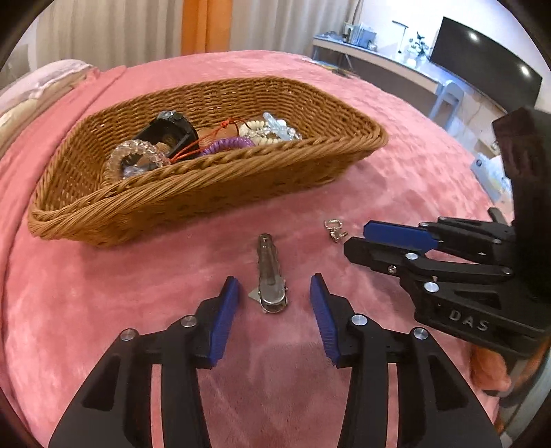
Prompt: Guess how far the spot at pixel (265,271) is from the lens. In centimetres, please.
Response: 12.4 cm

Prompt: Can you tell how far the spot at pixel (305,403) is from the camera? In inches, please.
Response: 3.3 in

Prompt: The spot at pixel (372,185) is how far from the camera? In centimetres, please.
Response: 20.1 cm

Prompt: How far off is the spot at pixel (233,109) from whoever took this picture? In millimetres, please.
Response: 232 mm

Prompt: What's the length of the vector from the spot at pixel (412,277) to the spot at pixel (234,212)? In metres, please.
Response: 0.126 m

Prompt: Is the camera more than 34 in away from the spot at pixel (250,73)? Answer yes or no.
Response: no

